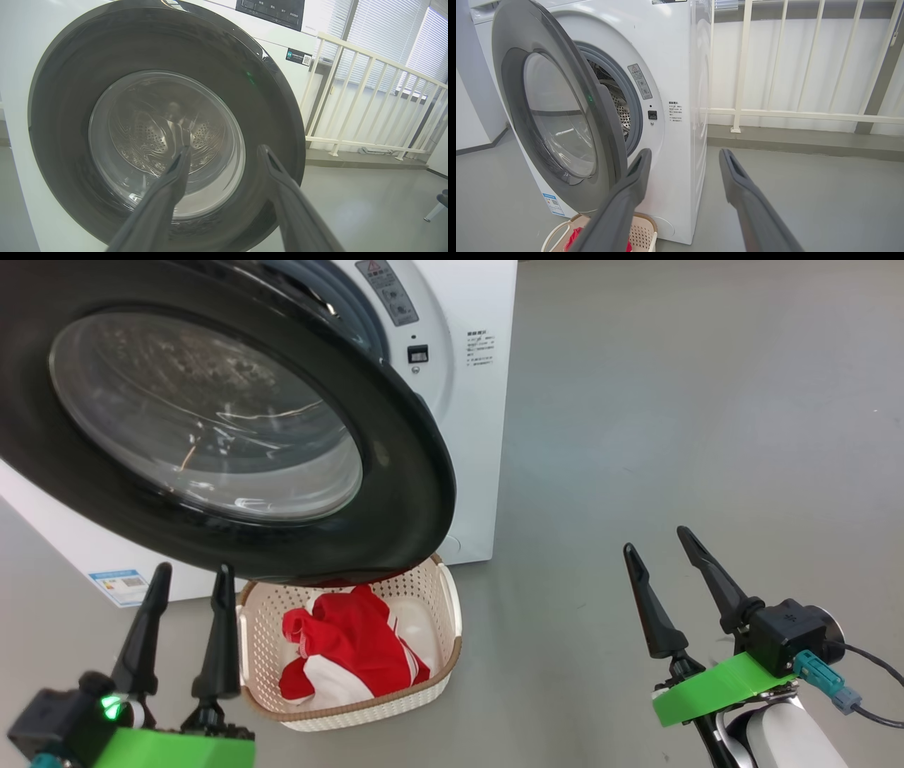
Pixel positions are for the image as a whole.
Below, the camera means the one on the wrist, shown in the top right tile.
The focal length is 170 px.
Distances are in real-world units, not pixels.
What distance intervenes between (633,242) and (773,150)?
976 mm

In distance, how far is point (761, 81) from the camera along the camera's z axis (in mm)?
1128

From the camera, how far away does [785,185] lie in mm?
813

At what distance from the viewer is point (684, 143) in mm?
406

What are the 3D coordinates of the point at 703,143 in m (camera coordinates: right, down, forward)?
(0.095, 0.072, 0.663)

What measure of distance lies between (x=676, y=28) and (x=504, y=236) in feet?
3.105

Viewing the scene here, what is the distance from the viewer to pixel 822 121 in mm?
1165

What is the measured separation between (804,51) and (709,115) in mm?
699

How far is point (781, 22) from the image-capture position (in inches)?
37.80

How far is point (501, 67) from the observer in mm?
411

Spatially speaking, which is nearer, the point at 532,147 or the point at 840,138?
the point at 532,147

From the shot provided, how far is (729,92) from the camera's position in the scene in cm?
118.8

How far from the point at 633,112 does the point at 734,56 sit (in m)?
0.924

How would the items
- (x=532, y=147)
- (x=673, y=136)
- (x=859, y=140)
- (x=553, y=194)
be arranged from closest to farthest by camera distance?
(x=673, y=136), (x=532, y=147), (x=553, y=194), (x=859, y=140)

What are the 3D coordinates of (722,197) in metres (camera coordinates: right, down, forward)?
(0.190, 0.319, 0.753)

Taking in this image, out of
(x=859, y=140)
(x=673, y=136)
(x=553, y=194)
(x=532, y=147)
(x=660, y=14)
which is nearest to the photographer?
(x=660, y=14)

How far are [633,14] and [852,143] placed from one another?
1.375 meters

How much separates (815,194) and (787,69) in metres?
0.740

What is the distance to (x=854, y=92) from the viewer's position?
1.027m

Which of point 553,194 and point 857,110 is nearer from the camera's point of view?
point 553,194

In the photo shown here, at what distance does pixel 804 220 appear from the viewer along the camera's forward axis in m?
0.629

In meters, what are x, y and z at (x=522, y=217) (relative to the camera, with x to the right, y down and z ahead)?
(-0.665, 0.393, 0.702)

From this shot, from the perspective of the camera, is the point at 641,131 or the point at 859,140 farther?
the point at 859,140
